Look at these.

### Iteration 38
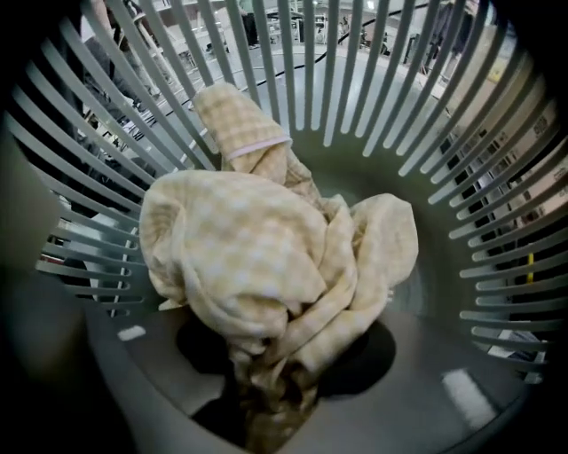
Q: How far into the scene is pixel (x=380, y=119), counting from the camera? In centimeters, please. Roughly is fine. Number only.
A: 7
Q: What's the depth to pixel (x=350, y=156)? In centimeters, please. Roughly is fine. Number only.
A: 10

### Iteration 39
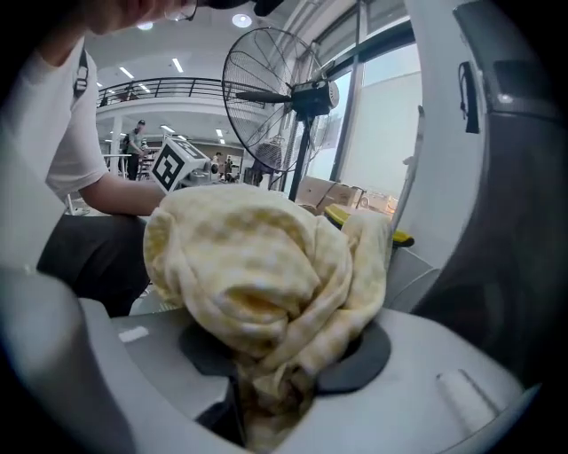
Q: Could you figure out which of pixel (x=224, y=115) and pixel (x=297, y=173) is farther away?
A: pixel (x=224, y=115)
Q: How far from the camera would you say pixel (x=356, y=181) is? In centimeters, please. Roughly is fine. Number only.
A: 121
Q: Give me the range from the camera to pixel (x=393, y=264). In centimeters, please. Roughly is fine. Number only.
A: 47
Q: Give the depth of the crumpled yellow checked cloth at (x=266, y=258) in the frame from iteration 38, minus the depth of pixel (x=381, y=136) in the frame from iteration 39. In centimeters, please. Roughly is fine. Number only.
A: -85

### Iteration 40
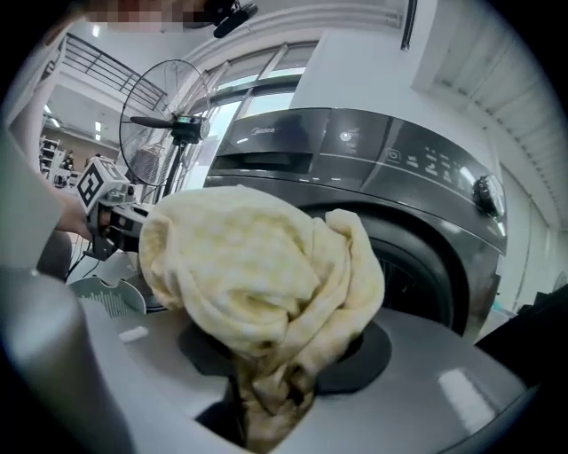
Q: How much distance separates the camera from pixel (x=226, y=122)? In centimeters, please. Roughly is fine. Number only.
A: 160
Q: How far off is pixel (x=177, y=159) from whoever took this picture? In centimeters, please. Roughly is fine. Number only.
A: 59
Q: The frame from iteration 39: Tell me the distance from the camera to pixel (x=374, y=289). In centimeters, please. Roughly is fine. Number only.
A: 6
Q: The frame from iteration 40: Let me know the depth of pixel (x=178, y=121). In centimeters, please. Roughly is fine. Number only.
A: 50
